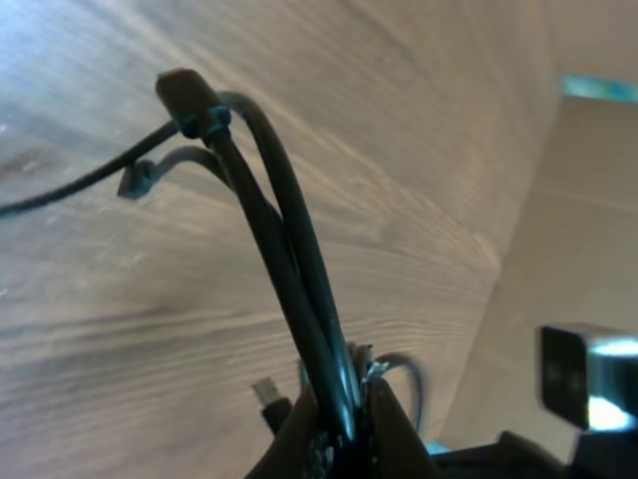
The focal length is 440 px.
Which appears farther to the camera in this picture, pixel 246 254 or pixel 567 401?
pixel 246 254

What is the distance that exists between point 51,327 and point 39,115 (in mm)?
113

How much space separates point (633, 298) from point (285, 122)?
0.78m

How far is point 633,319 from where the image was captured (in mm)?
762

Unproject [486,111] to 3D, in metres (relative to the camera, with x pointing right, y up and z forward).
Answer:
(0.243, 0.186, 0.615)

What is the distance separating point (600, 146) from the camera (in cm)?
84.5

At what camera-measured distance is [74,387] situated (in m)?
0.27

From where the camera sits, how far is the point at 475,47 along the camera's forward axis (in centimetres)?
53.2

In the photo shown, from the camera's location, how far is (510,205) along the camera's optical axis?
83.7 centimetres

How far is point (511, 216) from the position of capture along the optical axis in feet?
2.85

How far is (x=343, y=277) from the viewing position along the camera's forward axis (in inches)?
18.05

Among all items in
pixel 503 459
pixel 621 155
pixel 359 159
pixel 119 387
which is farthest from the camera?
pixel 621 155

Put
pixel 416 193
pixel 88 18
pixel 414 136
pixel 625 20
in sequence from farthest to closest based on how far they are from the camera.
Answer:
pixel 625 20 → pixel 416 193 → pixel 414 136 → pixel 88 18

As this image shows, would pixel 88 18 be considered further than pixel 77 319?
No

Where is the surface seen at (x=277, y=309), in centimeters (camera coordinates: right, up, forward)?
(-3.6, -6.2, 39.3)

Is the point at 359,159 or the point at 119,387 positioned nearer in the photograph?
the point at 119,387

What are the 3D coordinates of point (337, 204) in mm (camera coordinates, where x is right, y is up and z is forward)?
(19, 33, 414)

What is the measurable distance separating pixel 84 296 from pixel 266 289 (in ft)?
0.47

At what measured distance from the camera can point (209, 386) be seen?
0.36 metres

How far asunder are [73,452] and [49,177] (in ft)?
0.57

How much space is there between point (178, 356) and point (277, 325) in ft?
0.32

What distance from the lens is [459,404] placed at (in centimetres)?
92.8

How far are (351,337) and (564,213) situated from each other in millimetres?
610
